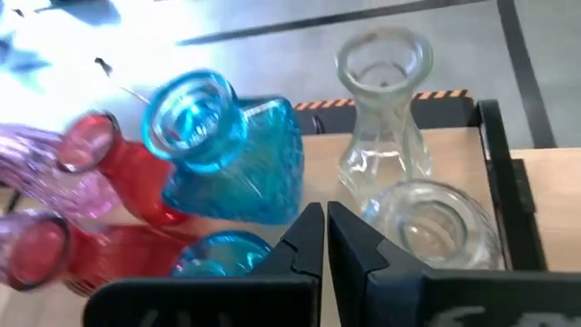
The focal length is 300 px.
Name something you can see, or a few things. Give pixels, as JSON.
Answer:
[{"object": "clear vases", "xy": [386, 108]}]

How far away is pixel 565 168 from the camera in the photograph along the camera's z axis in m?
0.326

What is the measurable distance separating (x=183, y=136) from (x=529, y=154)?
15.15 inches

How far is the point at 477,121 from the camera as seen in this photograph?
0.703 feet

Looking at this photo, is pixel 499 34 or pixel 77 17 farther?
pixel 77 17

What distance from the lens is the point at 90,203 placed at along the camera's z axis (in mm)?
260

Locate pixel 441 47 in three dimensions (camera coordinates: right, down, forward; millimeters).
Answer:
(725, -574, 1460)

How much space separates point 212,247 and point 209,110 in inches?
2.66

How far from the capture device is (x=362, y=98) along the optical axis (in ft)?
0.384

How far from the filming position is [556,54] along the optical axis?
1304 mm

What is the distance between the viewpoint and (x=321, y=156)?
0.807 ft

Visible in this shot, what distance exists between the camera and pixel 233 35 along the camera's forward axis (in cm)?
187.5

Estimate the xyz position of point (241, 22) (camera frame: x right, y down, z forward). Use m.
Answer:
(-0.361, -0.914, 1.910)

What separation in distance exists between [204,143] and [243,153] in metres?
0.025

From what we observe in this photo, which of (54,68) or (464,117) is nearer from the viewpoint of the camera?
(464,117)

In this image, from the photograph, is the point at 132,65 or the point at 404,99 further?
the point at 132,65

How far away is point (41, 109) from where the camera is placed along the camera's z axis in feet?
6.802

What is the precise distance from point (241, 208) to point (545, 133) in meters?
1.469
